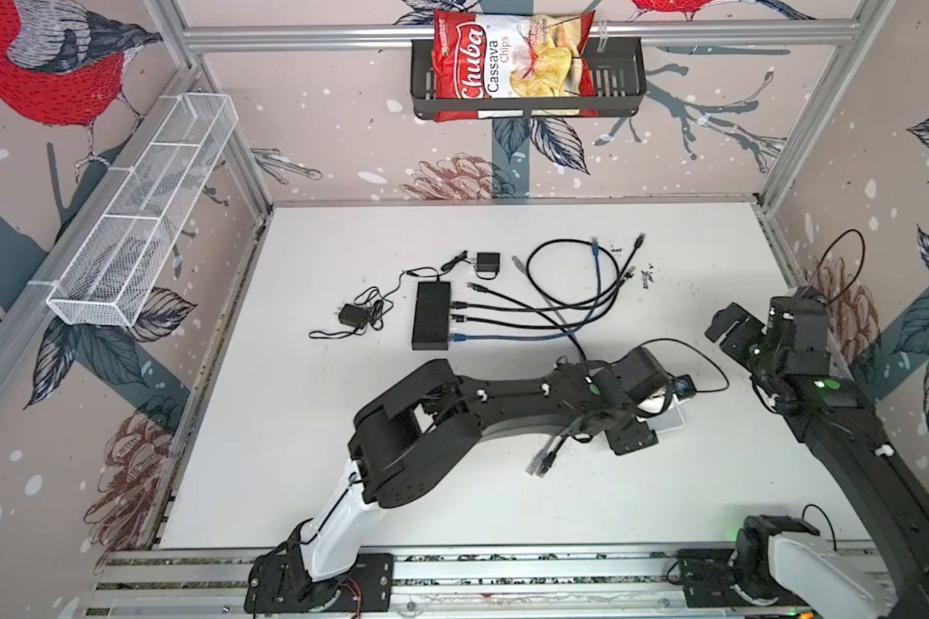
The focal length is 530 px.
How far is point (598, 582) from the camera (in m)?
0.752
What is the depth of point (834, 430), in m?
0.542
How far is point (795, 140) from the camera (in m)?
1.151
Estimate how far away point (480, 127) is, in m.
1.156
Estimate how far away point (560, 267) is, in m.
1.129
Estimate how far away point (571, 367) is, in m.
0.675
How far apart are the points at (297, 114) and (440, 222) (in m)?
0.392
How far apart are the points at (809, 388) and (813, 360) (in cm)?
6.0
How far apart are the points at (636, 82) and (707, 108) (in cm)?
26.1
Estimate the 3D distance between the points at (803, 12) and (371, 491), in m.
1.053
